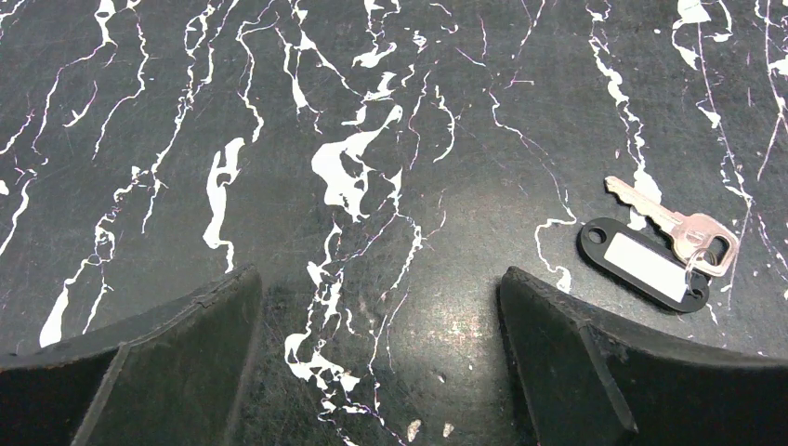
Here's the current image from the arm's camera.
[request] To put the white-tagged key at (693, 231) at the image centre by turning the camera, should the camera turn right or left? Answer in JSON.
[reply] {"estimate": "right"}
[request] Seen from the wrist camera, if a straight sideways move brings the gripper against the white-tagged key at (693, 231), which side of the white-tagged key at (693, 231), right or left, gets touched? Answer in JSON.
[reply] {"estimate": "left"}
